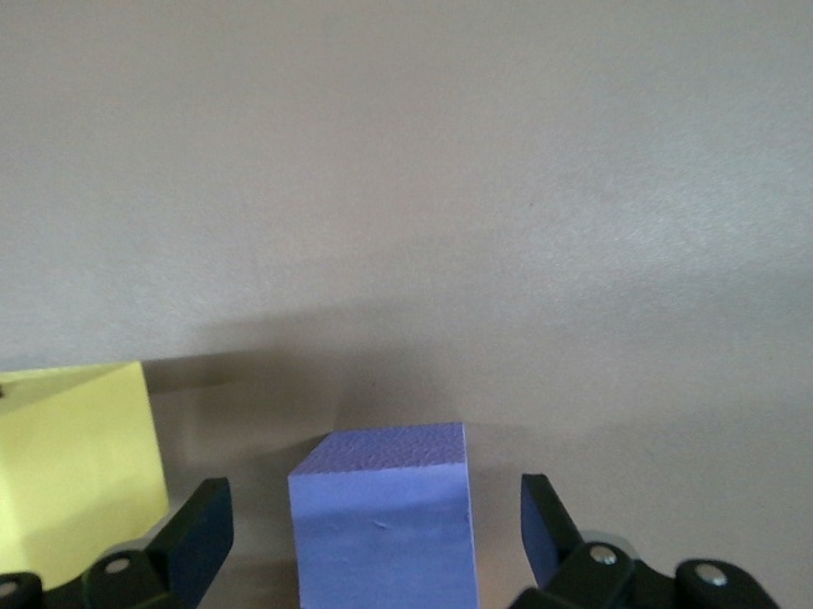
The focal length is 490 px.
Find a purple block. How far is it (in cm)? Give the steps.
Position in the image: (379, 495)
Edges: (294, 528), (470, 515)
Size in pixels = sqrt((470 - 294)**2 + (528 - 515)**2) = 176 px
True size ~ 5.4 cm
Distance from the camera = focal length * true size / size in pixels = 490 * 5.4 / 176 = 15.0 cm
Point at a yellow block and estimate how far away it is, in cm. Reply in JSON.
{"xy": [83, 487], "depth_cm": 14.5}
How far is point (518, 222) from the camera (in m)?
0.214
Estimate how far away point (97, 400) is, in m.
0.155
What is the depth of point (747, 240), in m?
0.206
